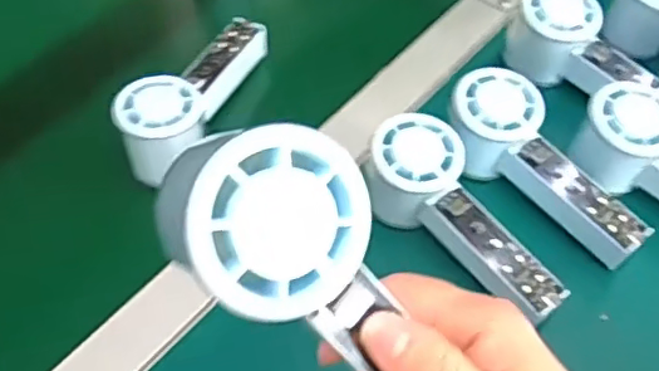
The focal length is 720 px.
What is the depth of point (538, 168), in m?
0.457
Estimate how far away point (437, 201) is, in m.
0.434
